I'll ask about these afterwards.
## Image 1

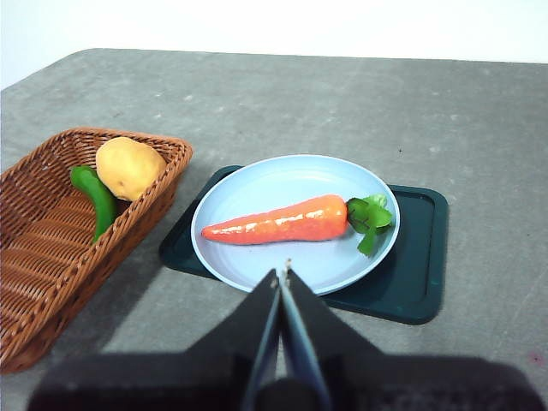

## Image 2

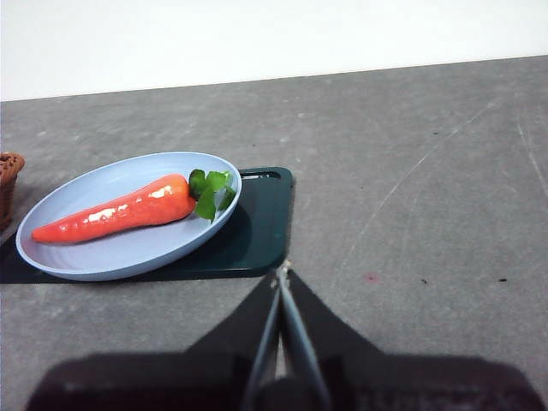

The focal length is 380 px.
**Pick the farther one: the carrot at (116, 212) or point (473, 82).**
point (473, 82)

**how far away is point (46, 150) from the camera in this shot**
561mm

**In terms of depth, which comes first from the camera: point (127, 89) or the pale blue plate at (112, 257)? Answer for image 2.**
the pale blue plate at (112, 257)

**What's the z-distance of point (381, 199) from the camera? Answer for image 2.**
362mm

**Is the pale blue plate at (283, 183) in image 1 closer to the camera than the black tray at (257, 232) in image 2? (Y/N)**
N

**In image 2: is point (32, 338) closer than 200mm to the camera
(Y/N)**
N

